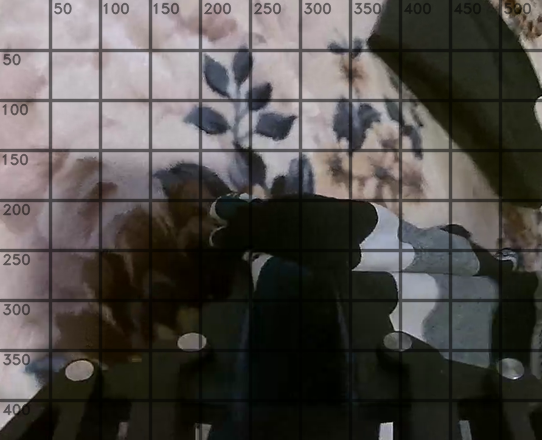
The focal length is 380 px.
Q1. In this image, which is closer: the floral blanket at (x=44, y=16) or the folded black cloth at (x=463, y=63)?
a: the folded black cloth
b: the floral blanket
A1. b

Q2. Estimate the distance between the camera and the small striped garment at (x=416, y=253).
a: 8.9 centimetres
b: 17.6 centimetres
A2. b

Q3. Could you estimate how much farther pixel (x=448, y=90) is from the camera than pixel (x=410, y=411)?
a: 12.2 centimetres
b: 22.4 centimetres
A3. b

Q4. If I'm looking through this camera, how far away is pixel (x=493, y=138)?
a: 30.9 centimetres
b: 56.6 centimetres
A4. a

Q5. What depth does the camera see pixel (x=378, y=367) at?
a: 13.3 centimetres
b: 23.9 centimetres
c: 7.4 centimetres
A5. c

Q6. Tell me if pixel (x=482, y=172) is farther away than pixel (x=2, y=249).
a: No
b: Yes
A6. b

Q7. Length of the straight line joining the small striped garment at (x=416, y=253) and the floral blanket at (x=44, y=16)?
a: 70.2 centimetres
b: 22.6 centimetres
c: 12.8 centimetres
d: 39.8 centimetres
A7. b

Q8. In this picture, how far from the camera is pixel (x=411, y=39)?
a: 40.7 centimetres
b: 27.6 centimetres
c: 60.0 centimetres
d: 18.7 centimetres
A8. b

